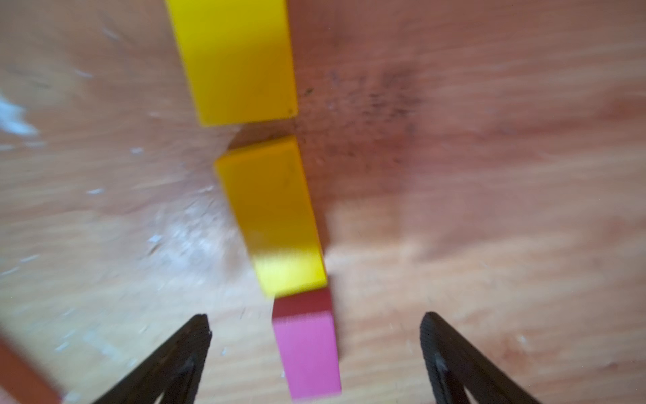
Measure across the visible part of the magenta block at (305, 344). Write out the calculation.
Real size ≈ 2.7 cm
Edges: (278, 349), (336, 340)
Size in pixels = sqrt((336 - 278)^2 + (349 - 340)^2) = 59 px
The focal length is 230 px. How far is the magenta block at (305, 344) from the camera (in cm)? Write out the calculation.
Distance from the camera = focal length * real size / size in pixels = 230 * 2.7 / 59 = 10.5 cm
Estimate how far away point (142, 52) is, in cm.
7.6
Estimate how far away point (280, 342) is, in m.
0.10
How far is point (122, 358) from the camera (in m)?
0.13
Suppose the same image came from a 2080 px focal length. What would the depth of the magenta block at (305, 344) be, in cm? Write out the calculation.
Distance from the camera = focal length * real size / size in pixels = 2080 * 2.7 / 59 = 95.2 cm
